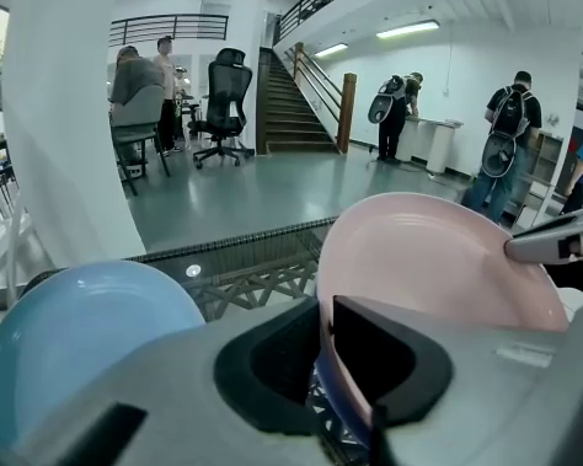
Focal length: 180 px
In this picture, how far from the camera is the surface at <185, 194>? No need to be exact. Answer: ~126 centimeters
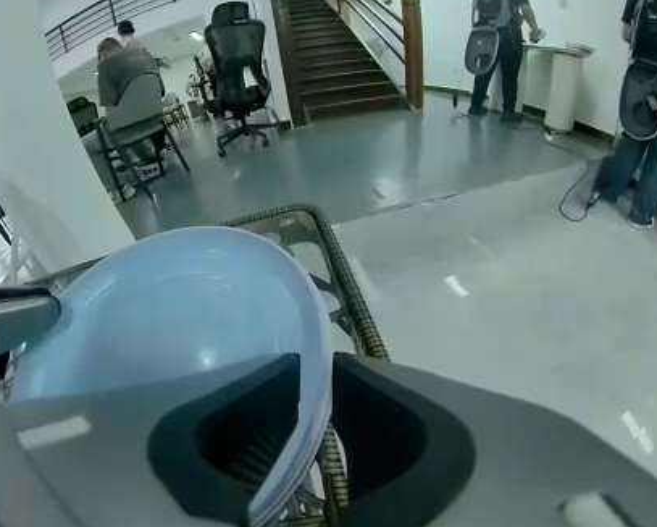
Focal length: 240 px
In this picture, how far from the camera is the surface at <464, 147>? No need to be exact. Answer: ~139 centimeters
